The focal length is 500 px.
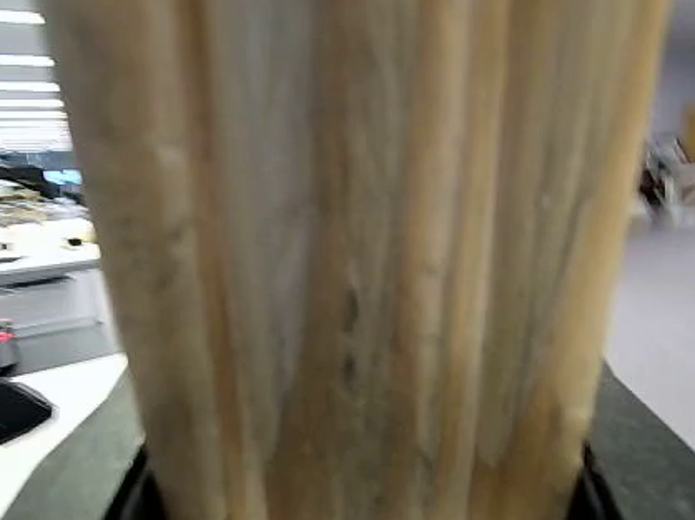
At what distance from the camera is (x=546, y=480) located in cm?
5.6

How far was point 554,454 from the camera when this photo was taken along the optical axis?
5.5 cm

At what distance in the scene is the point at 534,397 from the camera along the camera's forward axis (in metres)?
0.054

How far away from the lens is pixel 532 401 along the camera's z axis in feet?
0.178
